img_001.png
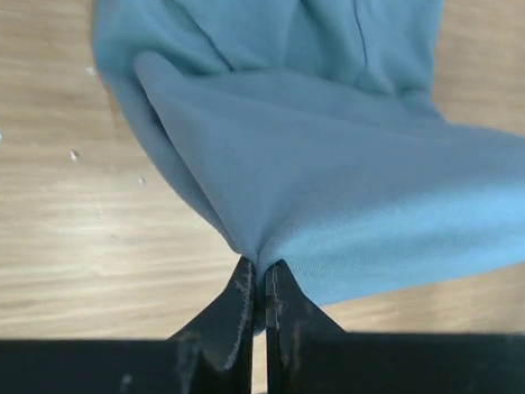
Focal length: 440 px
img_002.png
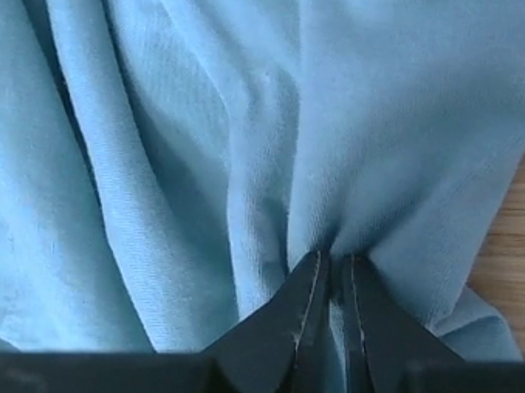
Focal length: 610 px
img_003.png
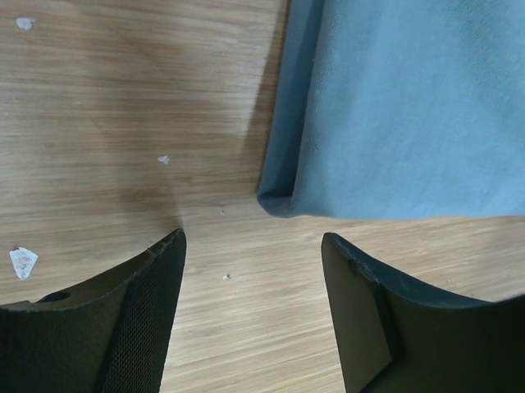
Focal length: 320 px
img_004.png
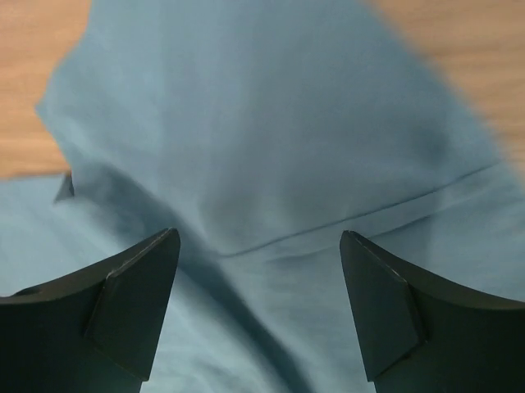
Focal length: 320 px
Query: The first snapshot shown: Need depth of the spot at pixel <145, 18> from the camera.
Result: Approximately 0.271 m.
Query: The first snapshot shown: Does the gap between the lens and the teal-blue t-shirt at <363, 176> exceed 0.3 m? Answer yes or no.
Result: No.
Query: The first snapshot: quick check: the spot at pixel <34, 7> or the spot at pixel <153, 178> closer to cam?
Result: The spot at pixel <34, 7>.
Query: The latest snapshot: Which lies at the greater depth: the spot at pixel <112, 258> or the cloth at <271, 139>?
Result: The cloth at <271, 139>.
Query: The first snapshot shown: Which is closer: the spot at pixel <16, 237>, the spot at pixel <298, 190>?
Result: The spot at pixel <298, 190>.
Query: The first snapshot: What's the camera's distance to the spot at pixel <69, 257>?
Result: Approximately 0.298 m.
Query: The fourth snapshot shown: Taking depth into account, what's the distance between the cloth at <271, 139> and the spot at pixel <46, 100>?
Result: Approximately 0.166 m.
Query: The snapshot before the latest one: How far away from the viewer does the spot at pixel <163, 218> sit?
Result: Approximately 0.144 m.
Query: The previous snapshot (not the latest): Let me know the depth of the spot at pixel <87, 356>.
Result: Approximately 0.063 m.
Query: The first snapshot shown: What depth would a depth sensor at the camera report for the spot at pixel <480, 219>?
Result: Approximately 0.202 m.
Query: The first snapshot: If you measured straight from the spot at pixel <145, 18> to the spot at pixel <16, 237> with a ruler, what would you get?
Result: Approximately 0.159 m.
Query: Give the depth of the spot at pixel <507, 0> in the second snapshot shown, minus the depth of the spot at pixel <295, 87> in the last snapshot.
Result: -0.048 m.
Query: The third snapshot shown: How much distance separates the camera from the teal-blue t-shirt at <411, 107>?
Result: Approximately 0.146 m.
